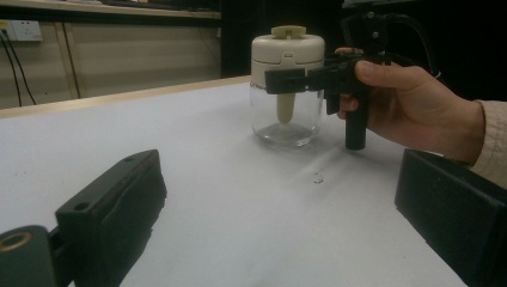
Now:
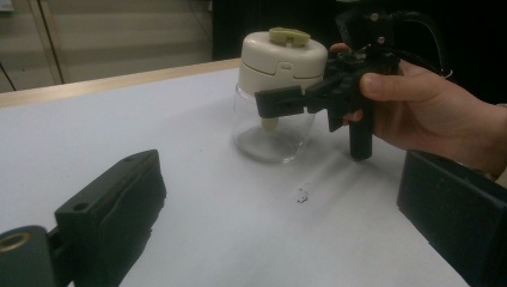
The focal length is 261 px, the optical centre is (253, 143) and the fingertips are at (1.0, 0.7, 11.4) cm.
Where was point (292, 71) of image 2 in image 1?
[294, 58]
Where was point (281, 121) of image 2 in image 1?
[295, 114]
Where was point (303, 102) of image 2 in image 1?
[304, 80]
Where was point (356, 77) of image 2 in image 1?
[352, 62]
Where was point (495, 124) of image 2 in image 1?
[470, 114]
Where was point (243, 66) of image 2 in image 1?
[253, 63]
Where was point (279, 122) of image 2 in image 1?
[293, 115]
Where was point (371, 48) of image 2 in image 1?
[367, 44]
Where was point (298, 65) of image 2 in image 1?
[299, 52]
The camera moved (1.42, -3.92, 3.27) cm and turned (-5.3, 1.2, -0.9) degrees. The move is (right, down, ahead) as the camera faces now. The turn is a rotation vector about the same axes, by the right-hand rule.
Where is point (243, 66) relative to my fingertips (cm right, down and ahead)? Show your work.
Same point in image 1: (253, 63)
Lens distortion: small
Corrected for the turn = (253, 63) rotated by (5.3, -1.2, 0.9) degrees = (249, 36)
Shift in y = 36 - 66 = -30 px
Pixels from centre = 36 - 143 = -107 px
Depth = (focal length * move down - pixels from centre * move ahead) / shift = (261 * (-3.92) - (-107) * 3.27) / (-30) = (-1023.12 - (-349.89)) / (-30) = -673.23 / (-30) = 22.4 cm
Right of the camera = (x - centre x) * depth / focal length = (243 - 253) * 22.4 / 261 = -0.9 cm
Down from the camera = (y - centre y) * depth / focal length = (66 - 143) * 22.4 / 261 = -6.6 cm
From the fingertips = (right, down, depth) - fingertips = (-0.9, -6.6, 22.4) - (1.0, 0.7, 11.4) = (-1.9, -7.3, 11.0) cm
If I closed now, would that point be between the fingertips? no
